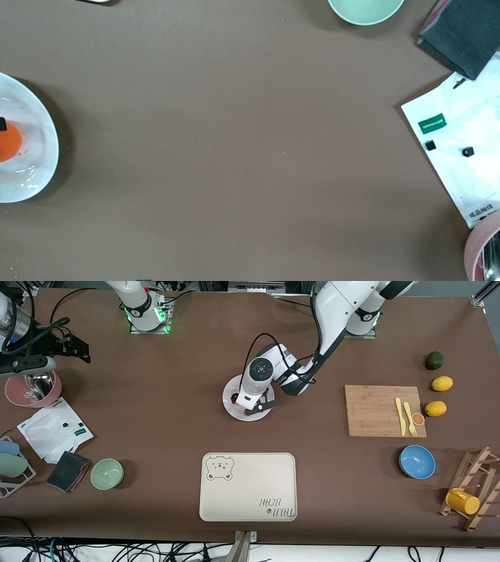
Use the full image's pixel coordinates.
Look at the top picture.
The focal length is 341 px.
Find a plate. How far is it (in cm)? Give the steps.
Location: (29, 158)
Endpoints: (27, 87), (27, 199)
Span in pixels = 199 - 87 = 112 px
Real span ≈ 19.1 cm
Depth = focal length × real span / span in pixels = 341 × 19.1 / 112 = 58.2 cm
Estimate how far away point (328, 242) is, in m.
0.630
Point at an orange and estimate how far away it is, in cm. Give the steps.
Location: (4, 145)
Endpoints: (8, 121), (8, 160)
Span in pixels = 160 - 121 = 39 px
Real span ≈ 6.4 cm
Depth = focal length × real span / span in pixels = 341 × 6.4 / 39 = 56.0 cm
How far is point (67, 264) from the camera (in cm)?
65.2
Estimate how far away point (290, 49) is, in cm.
54.5
